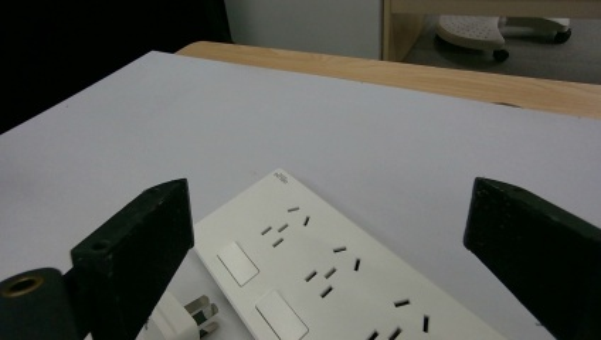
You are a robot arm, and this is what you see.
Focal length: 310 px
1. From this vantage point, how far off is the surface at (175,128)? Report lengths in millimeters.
353 mm or so.
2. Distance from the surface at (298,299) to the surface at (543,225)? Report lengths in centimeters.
They're about 12.3 cm apart.
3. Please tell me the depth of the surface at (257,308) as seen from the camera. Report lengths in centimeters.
Around 16.4 cm.
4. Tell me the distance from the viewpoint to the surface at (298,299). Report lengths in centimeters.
Close to 16.4 cm.
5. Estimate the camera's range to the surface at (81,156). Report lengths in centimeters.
34.2 cm.
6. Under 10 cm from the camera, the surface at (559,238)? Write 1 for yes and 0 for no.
1
